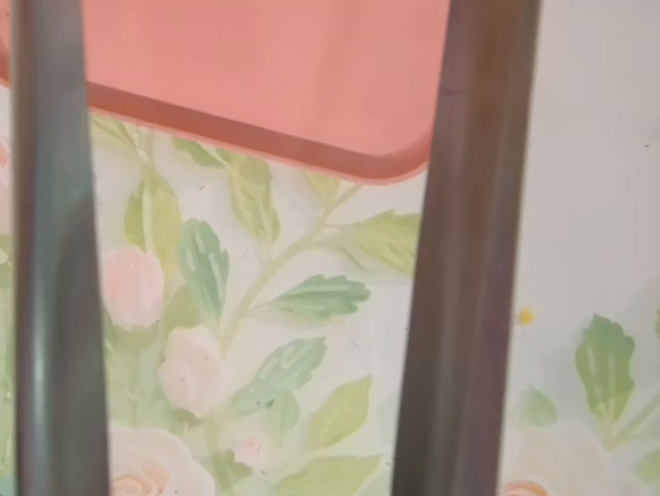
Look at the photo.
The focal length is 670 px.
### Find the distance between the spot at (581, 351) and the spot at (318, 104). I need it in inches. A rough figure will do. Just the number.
7

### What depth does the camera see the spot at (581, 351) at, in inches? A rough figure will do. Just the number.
13

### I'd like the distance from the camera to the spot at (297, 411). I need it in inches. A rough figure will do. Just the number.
13

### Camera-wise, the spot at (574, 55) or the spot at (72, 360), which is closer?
spot at (72, 360)

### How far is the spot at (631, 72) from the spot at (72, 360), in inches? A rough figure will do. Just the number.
11

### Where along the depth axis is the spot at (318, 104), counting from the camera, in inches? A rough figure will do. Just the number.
11

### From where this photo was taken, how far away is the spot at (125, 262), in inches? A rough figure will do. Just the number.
12

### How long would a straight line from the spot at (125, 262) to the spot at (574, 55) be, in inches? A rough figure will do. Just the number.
9

